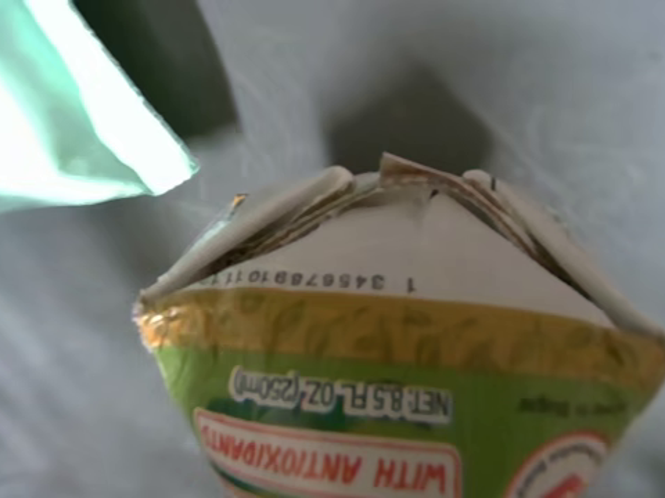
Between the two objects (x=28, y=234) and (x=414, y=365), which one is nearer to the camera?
(x=414, y=365)

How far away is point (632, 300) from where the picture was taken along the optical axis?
0.332 ft

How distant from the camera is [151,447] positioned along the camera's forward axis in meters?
0.141

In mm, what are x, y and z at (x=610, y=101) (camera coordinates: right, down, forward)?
(54, -29, 82)

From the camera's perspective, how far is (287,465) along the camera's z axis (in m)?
0.052

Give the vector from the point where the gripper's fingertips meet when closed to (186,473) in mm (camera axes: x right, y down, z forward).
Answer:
(-53, 37, 51)

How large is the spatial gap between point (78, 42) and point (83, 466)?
5.24 inches

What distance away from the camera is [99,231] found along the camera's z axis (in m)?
0.108

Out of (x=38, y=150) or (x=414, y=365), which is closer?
(x=414, y=365)

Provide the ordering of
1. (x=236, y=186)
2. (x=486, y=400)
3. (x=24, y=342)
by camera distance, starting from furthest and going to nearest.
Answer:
(x=24, y=342), (x=236, y=186), (x=486, y=400)

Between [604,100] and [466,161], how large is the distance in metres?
0.028

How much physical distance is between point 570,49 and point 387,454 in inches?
3.02

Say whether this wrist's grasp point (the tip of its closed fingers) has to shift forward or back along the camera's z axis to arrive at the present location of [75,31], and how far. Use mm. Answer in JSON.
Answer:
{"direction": "back", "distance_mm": 22}

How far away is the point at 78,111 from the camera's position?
0.079 metres

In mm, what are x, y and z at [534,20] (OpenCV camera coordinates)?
(36, -41, 78)

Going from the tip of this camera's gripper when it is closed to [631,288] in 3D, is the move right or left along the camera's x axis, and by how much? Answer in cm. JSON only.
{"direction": "right", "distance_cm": 6.3}

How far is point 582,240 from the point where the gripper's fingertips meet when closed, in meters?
0.061

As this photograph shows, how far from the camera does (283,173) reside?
9.7cm

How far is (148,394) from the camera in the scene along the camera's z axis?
0.131 meters

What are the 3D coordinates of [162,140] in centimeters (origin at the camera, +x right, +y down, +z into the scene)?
(-3.0, -1.9, 8.2)

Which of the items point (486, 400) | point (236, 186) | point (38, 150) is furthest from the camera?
point (236, 186)

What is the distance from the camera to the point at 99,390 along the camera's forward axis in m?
0.133

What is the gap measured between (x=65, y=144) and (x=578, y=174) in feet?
0.317

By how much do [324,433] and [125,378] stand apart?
0.098 meters

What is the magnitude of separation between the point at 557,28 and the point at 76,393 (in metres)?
0.151

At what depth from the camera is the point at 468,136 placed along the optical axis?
0.291 feet

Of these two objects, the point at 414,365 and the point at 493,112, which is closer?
the point at 414,365
